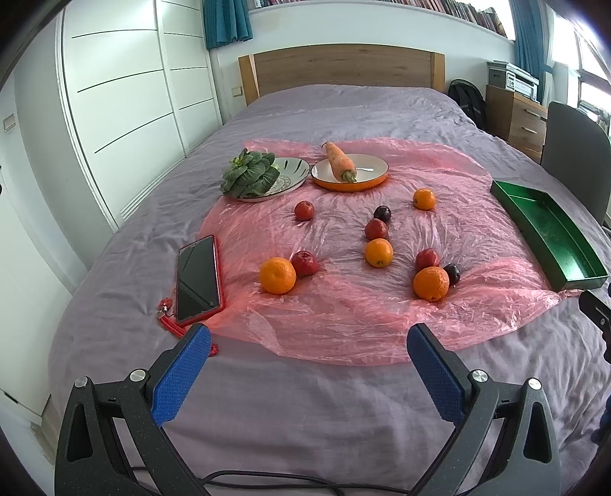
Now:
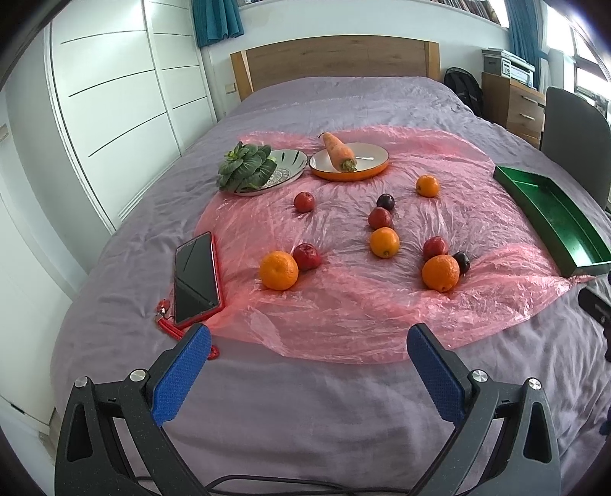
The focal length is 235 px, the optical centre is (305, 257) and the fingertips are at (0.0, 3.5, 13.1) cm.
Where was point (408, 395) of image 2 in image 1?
[394, 397]
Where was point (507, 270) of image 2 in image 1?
[497, 283]
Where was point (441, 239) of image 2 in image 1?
[434, 251]
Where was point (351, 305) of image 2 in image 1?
[344, 310]
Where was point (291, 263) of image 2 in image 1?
[289, 269]
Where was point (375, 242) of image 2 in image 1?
[370, 252]
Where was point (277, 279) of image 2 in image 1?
[276, 284]
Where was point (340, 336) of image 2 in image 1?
[333, 339]
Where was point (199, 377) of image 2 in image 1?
[199, 377]
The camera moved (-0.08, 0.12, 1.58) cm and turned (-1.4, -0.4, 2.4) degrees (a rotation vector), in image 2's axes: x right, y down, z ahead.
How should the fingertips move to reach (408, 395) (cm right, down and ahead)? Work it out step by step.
Same point in image 1: (394, 397)
Lens distortion: too large to triangulate
Depth by eye ≈ 16.1 cm
Right of the camera ≈ 8.7 cm
Down from the camera ≈ 11.7 cm
Offset = (right, down, depth) − fingertips = (8.7, 11.7, 16.1) − (0.0, 3.5, 13.1) = (8.7, 8.2, 3.0) cm
Between the fingers? no
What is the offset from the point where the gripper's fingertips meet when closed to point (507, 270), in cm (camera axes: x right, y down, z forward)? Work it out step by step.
Same point in image 1: (497, 283)
Lens distortion: too large to triangulate
Depth by eye ≈ 21.1 cm
Right of the camera ≈ 25.0 cm
Down from the camera ≈ 1.6 cm
Offset = (right, down, depth) − fingertips = (25.0, 1.6, 21.1) − (0.0, 3.5, 13.1) = (25.0, -1.9, 8.0) cm
Between the fingers? no
